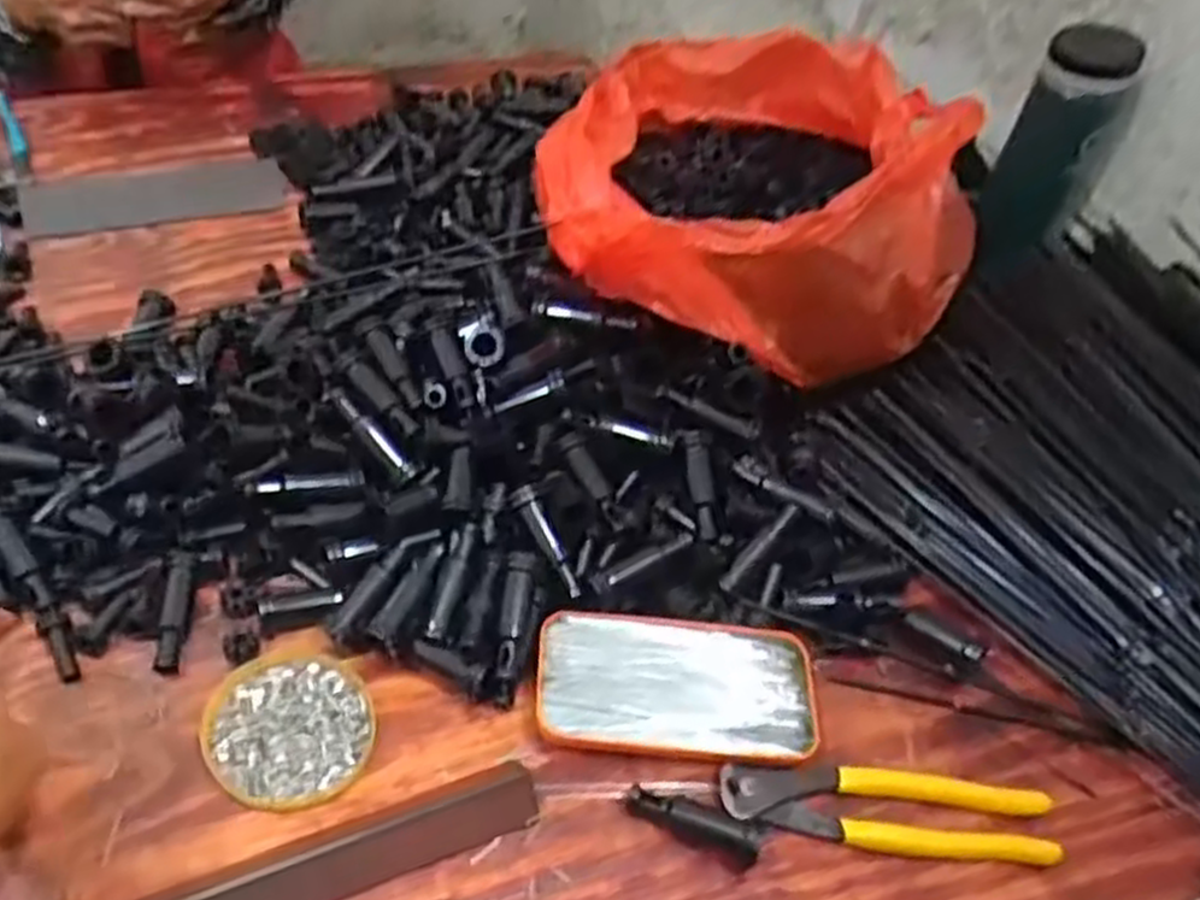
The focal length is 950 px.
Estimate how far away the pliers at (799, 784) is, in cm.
47.6
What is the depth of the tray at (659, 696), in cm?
50.2
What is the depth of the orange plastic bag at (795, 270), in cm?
62.8
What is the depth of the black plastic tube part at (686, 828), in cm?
45.9
